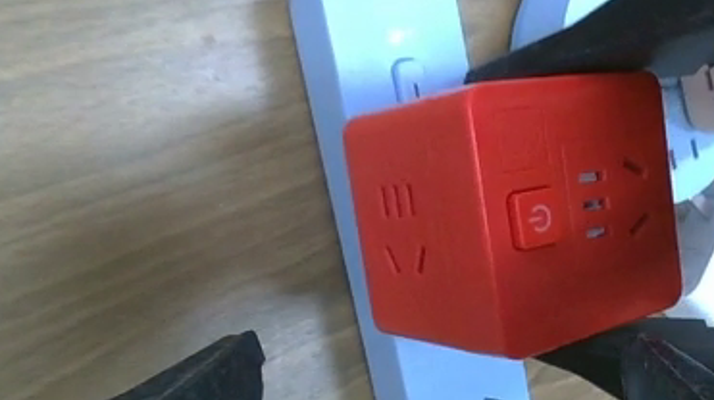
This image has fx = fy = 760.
Question: If I want a cropped picture showing the red cube socket without the white power strip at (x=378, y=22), should I cut from the right or left side?
Answer: left

Question: To move the view from the white power strip over to the red cube socket, should the camera pan left or right?
Answer: right

